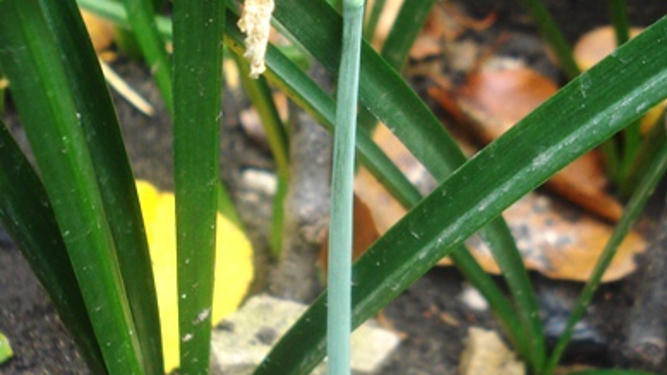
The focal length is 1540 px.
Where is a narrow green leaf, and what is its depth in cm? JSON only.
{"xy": [640, 201], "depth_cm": 34.8}
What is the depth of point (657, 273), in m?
0.374
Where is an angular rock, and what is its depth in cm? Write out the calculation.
Position in the image: (264, 333)
Endpoints: (211, 341), (390, 355)
Apparent size = √((390 − 211)² + (355 − 341)²) = 180 px
Actual size ≈ 4.3 cm
Distance from the camera = focal length × actual size / apparent size = 1540 × 4.3 / 180 = 36.8 cm
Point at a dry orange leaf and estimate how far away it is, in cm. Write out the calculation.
Position in the image: (527, 221)
Endpoints: (359, 173), (633, 266)
Apparent size = √((633 − 359)² + (266 − 173)²) = 289 px
Actual size ≈ 7.7 cm
Distance from the camera = focal length × actual size / apparent size = 1540 × 7.7 / 289 = 41.0 cm
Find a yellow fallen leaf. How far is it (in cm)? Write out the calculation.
Position in the image: (167, 266)
Endpoints: (148, 182), (213, 322)
Apparent size = √((213 − 148)² + (322 − 182)²) = 154 px
Actual size ≈ 3.8 cm
Distance from the camera = focal length × actual size / apparent size = 1540 × 3.8 / 154 = 38.0 cm
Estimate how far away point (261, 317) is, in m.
0.373
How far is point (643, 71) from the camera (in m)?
0.282
